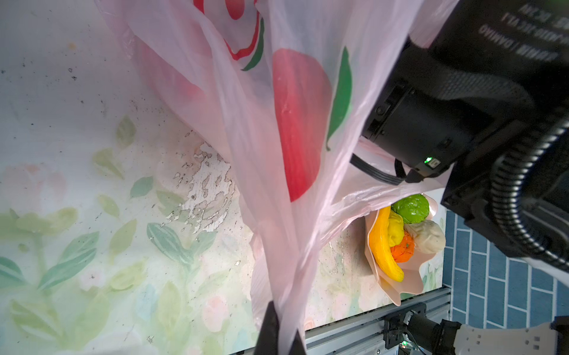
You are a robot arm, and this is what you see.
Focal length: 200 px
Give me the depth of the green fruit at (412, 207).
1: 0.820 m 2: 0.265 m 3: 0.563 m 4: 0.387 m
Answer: 4
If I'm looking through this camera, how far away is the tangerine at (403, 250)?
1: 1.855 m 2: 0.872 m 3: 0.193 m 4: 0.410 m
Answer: 4
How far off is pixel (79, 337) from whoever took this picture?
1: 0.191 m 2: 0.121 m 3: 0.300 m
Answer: 1
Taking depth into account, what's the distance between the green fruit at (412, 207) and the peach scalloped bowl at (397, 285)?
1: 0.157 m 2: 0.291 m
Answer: 1
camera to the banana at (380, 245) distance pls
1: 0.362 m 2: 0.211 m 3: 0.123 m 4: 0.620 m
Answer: 1
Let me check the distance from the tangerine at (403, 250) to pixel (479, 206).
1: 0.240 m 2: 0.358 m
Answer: 2
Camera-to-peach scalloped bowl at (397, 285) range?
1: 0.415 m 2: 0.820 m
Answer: 1
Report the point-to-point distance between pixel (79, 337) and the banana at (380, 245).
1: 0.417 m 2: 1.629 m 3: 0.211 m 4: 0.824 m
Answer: 1
